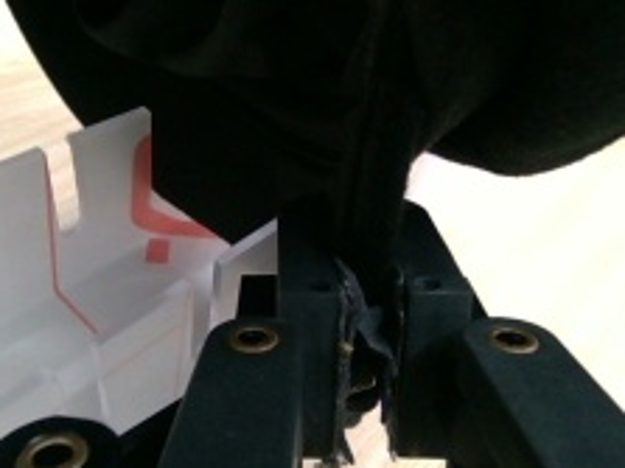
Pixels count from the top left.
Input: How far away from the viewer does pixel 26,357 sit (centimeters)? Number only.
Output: 19.6
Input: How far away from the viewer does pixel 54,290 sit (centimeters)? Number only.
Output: 21.1
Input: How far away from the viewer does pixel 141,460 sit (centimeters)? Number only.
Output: 6.4
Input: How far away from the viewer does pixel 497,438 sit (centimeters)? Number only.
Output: 6.4
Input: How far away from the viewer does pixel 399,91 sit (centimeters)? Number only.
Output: 7.3
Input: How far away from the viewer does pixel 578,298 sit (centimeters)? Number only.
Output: 28.0
